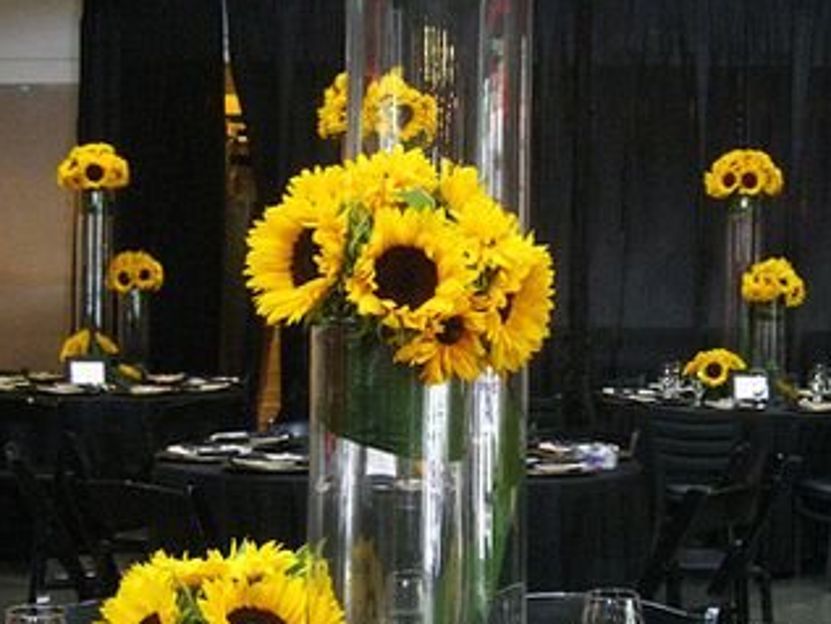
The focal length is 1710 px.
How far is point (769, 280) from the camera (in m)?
9.086
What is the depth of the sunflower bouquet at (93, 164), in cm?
929.7
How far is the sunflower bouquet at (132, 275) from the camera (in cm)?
988.3
